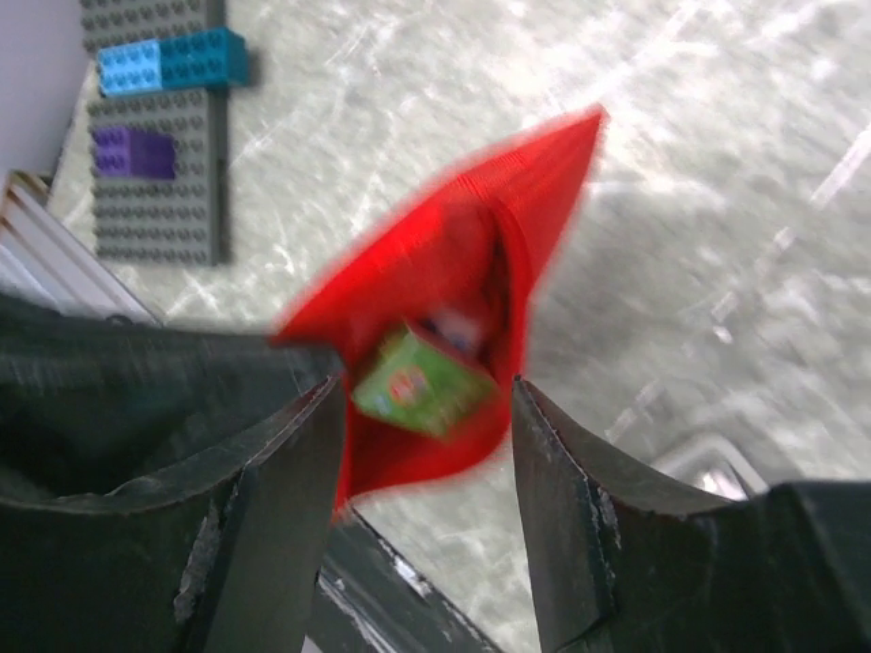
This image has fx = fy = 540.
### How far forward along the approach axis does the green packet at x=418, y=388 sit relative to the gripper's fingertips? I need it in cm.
Approximately 2.3 cm

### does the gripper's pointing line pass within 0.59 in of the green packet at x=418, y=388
No

